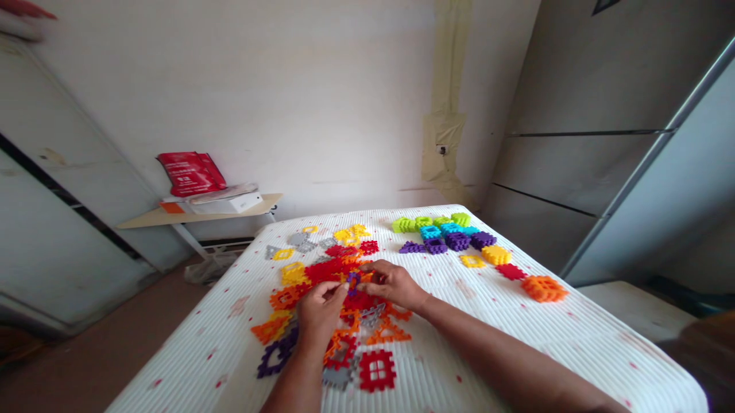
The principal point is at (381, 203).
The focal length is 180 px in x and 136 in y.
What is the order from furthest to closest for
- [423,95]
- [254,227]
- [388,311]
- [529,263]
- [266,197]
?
[254,227] → [266,197] → [423,95] → [529,263] → [388,311]

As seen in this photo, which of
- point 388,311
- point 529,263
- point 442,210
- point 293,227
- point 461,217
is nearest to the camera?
point 388,311

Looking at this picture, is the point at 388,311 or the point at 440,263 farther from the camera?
the point at 440,263

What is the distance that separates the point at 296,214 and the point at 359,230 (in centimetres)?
112.8

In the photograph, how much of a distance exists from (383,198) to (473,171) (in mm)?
761

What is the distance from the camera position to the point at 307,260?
52.4cm

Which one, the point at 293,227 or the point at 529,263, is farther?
the point at 293,227

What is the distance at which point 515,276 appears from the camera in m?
0.418

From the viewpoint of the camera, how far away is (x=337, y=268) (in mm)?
464

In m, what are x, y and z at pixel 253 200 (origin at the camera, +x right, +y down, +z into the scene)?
(-0.831, -0.027, 1.170)

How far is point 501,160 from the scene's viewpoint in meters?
1.001

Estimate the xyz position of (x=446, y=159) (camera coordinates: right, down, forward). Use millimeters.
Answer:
(484, -438, 1340)

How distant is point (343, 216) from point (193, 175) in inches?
44.09

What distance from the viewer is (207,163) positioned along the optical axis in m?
1.189

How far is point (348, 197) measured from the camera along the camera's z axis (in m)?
1.547

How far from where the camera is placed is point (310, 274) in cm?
45.1

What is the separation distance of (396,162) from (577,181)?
1.003 m

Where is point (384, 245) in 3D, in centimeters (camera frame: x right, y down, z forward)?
(0.9, 17.3, 56.4)

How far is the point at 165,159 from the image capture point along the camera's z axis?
1.064 meters

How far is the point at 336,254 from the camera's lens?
0.526 meters

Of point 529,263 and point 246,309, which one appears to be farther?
point 529,263

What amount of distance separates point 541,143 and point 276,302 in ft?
3.847

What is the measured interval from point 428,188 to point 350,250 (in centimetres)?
114.9
